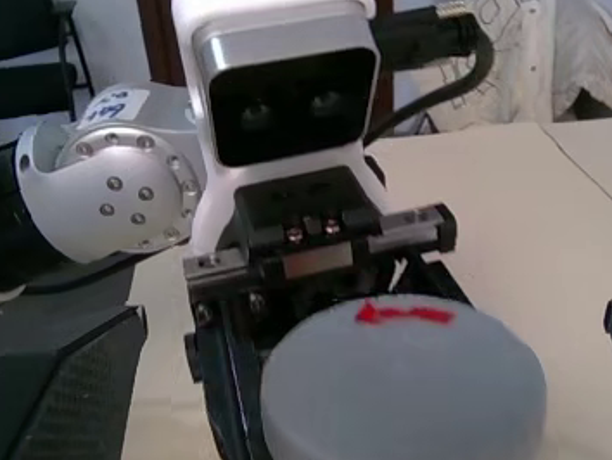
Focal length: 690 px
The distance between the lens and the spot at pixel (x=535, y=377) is 4.4 in.
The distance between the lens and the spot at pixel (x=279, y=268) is 7.0 in.
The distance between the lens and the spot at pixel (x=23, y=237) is 10.6 in.
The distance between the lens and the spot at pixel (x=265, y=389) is 4.6 in.
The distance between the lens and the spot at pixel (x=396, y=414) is 4.2 in.
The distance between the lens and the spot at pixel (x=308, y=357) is 4.7 in.
